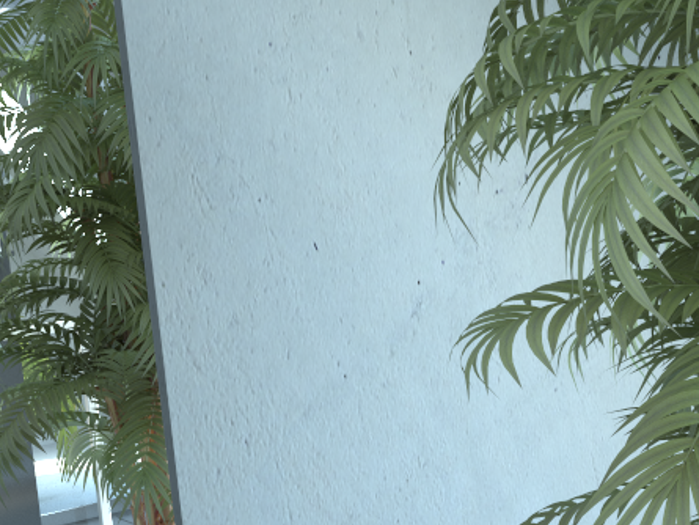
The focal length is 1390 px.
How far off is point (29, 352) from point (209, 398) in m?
0.29

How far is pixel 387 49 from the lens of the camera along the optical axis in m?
2.41

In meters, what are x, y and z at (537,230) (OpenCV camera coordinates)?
(0.35, -0.06, 2.57)

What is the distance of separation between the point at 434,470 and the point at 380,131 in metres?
0.60

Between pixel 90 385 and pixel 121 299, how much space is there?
0.14m

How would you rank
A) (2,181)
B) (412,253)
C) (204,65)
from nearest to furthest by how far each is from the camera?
(2,181) < (204,65) < (412,253)

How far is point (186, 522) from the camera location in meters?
2.21

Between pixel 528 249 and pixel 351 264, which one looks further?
pixel 528 249

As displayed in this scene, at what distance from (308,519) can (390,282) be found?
0.42 meters

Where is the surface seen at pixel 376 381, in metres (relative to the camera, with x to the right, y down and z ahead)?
(0.05, 0.20, 2.39)

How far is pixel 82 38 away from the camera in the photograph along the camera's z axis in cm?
215

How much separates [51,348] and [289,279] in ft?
1.33

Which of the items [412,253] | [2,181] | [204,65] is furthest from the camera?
[412,253]

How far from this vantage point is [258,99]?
7.48ft

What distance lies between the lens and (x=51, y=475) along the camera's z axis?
2.12 meters

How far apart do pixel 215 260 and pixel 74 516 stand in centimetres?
45

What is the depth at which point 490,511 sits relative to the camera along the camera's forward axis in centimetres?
251

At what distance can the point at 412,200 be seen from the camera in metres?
2.43

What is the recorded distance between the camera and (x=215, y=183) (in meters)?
2.24

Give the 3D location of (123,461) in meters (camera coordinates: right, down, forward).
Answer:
(-0.35, 0.31, 2.18)

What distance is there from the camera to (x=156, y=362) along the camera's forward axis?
221cm

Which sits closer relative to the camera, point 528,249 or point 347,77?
point 347,77

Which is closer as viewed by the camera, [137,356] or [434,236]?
[137,356]
